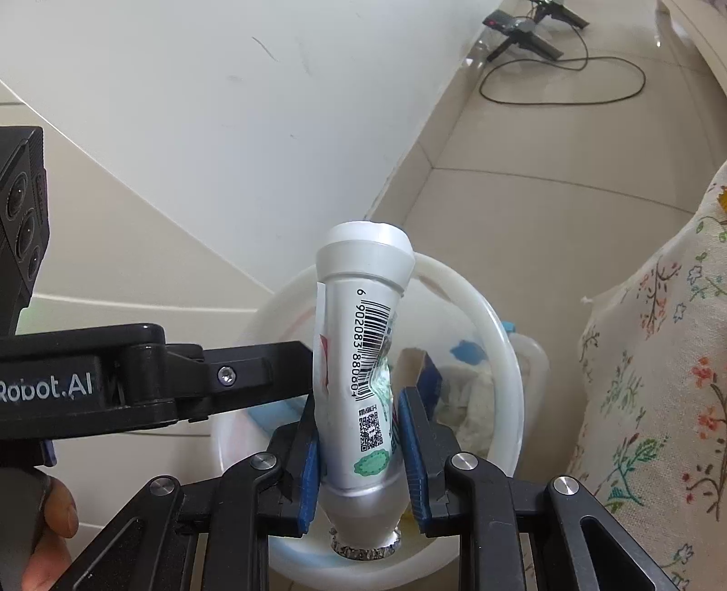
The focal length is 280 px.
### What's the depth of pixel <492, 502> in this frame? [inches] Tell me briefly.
2.1 inches from the camera.

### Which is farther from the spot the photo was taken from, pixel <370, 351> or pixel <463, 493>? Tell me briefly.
Pixel <370, 351> is the more distant one.

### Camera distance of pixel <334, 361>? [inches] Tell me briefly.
It's about 3.5 inches away.

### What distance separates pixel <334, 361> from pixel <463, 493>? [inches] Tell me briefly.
Somewhere around 2.2 inches.

